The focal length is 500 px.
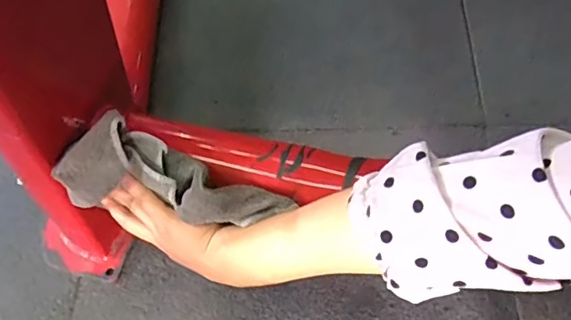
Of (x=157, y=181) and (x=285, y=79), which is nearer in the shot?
(x=157, y=181)

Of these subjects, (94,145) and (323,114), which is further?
(323,114)

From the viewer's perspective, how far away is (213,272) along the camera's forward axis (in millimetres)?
436

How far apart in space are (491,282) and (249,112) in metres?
0.474

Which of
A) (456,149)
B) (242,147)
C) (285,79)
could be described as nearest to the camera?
(242,147)

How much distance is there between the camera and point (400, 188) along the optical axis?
0.991ft

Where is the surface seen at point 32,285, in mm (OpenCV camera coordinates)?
(-303, 150, 603)

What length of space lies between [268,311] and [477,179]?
35.3cm

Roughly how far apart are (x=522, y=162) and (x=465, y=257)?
0.061 metres

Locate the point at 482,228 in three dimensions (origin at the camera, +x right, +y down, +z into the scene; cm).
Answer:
(10.6, 3.7, 27.1)

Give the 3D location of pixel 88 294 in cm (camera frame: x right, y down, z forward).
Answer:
(-23.1, 15.9, 59.2)

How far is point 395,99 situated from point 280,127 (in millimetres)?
167

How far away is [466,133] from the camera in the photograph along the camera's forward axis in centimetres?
66.3

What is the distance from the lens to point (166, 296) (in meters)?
0.585

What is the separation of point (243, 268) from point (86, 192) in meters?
0.143

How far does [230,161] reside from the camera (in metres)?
0.449

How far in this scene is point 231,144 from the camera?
454 mm

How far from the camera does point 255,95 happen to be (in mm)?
715

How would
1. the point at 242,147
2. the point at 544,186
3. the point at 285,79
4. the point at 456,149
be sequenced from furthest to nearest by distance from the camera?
the point at 285,79, the point at 456,149, the point at 242,147, the point at 544,186

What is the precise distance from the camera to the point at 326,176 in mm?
432

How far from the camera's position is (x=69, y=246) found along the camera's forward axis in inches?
24.20

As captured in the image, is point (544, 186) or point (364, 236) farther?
point (364, 236)
